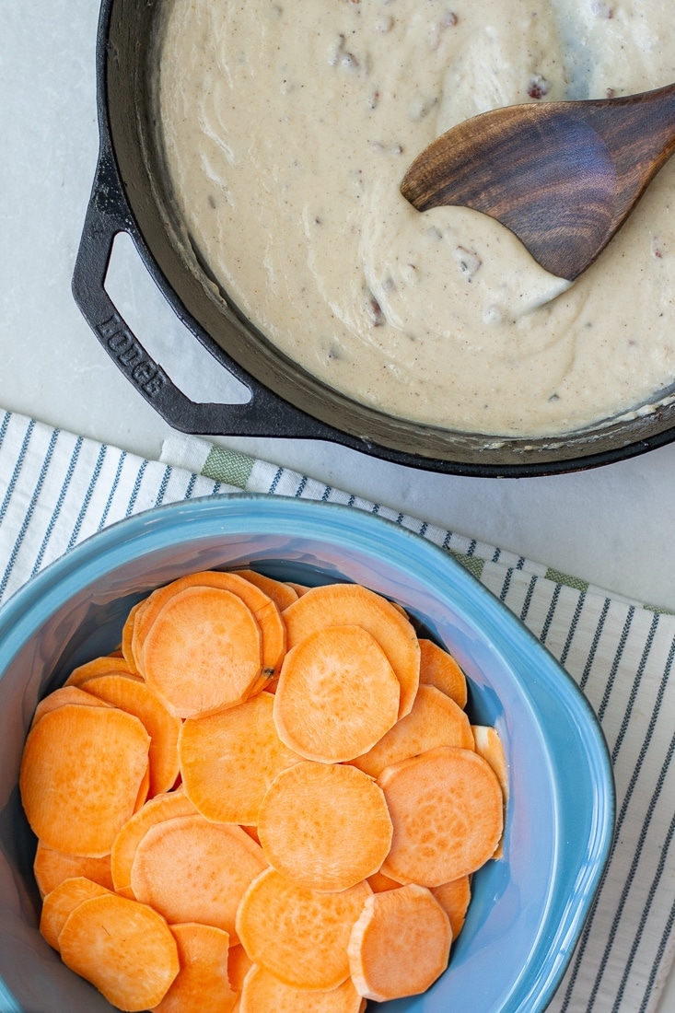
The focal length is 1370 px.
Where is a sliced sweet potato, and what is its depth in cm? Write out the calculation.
Pixel: (233, 587)
Opposite edges: (146, 600), (284, 623)
Size in the image = sqrt((284 - 146)^2 + (623 - 600)^2) = 140 px
Actual size ≈ 5.8 cm
Distance = focal length * actual size / size in the image = 1370 * 5.8 / 140 = 56.8 cm
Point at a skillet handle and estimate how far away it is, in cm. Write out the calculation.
Pixel: (139, 358)
Opposite edges: (82, 231), (262, 436)
Size in the image = sqrt((262 - 82)^2 + (436 - 231)^2) = 273 px
Actual size ≈ 10.5 cm
Distance = focal length * actual size / size in the image = 1370 * 10.5 / 273 = 52.7 cm
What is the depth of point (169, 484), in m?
0.618
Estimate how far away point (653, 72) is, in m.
0.569
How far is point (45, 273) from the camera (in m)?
0.642
